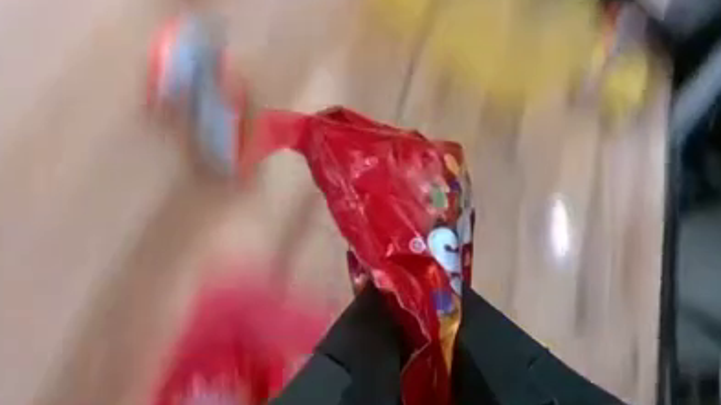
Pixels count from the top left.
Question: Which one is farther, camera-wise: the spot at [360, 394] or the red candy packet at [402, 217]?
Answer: the red candy packet at [402, 217]

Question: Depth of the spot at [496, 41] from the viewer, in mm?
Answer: 472 mm

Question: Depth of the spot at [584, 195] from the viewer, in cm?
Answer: 53.4 cm

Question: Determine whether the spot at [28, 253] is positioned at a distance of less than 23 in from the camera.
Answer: yes

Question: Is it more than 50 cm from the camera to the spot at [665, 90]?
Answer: yes

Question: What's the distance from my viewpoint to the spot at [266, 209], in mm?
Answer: 369 mm

